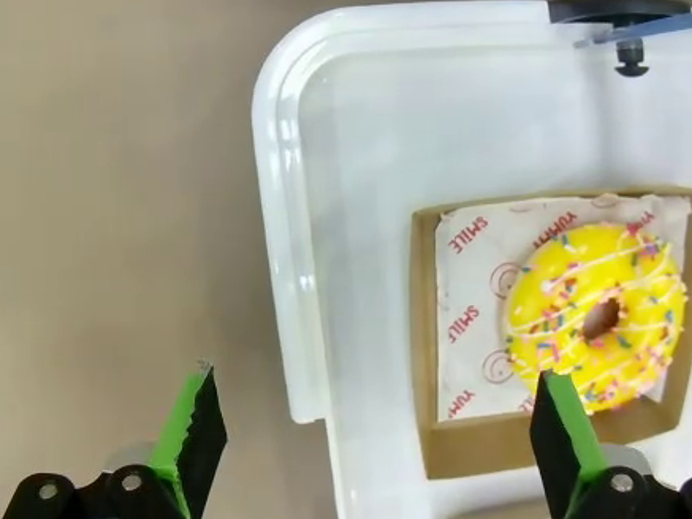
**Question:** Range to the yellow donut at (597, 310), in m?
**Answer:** The depth is 0.25 meters.

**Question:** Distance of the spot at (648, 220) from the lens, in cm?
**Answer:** 24 centimeters from the camera.

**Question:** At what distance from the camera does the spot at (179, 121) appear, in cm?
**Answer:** It's 25 centimeters away.

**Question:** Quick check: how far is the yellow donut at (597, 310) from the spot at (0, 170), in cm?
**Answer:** roughly 30 centimeters

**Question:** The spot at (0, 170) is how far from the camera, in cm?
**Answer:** 25 centimeters or so.

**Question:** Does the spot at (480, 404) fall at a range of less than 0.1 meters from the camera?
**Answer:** No

